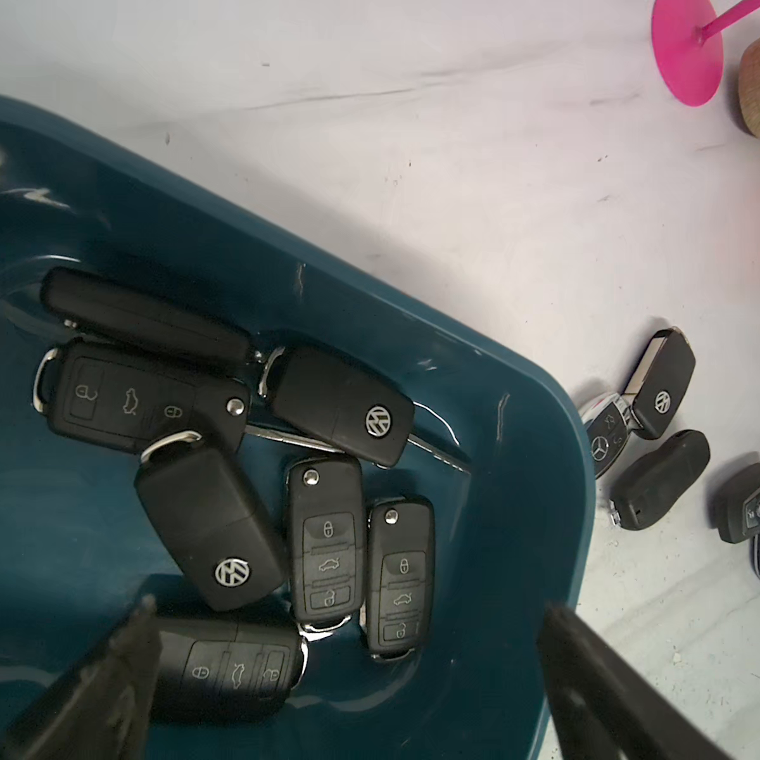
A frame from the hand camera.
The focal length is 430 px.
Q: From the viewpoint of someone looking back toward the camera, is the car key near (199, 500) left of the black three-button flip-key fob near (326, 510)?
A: no
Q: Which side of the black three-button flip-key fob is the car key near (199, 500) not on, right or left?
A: right
